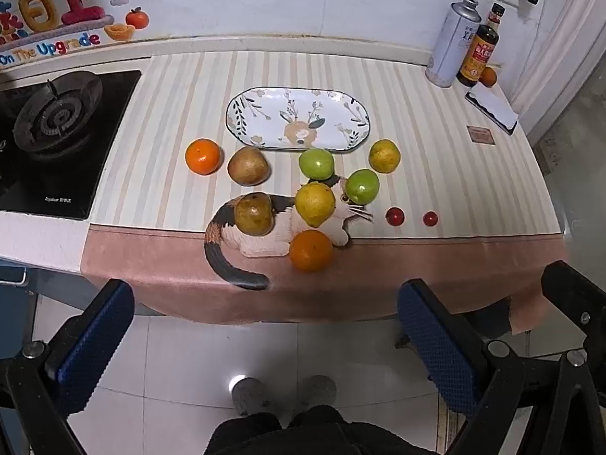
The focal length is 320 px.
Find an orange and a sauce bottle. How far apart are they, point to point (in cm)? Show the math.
Orange: at (311, 250), depth ≈ 44.9 cm
Sauce bottle: at (478, 55), depth ≈ 61.0 cm
Difference in the image plane ≈ 61.9 cm
Depth difference = 61.0 - 44.9 = 16.1 cm
Straight-line distance = √(difference in the image plane² + depth difference²) = √(61.9² + 16.1²) = 64.0 cm
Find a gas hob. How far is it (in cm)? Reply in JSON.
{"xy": [54, 141], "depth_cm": 56.2}
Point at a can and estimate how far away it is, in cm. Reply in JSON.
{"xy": [453, 42], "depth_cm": 57.8}
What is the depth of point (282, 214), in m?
0.522
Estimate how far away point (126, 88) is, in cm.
68.4
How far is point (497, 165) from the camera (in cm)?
57.2
